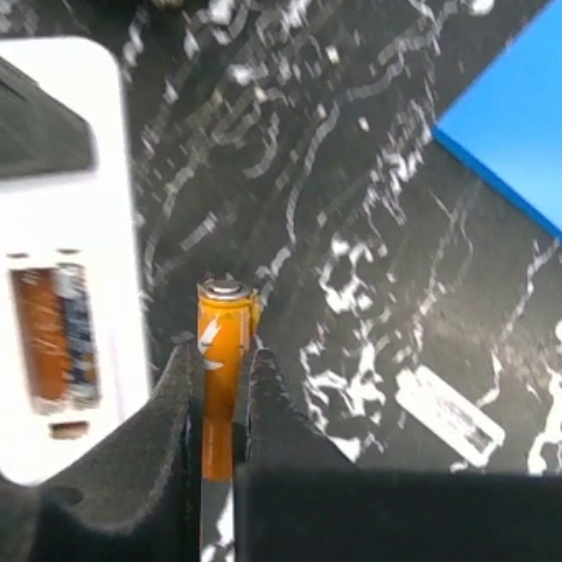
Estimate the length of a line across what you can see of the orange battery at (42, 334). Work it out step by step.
Physical span ~ 4.2 cm
Edges: (32, 269), (55, 409)
Span in the image = sqrt((55 - 32)**2 + (409 - 269)**2) = 142 px
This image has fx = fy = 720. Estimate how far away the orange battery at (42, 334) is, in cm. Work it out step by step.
Distance from the camera = focal length * physical span / span in the image = 720 * 4.2 / 142 = 21.3 cm
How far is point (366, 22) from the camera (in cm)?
42.5
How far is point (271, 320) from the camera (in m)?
0.41
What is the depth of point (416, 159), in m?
0.41
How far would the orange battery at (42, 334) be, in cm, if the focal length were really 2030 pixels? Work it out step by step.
Distance from the camera = focal length * physical span / span in the image = 2030 * 4.2 / 142 = 60.0 cm
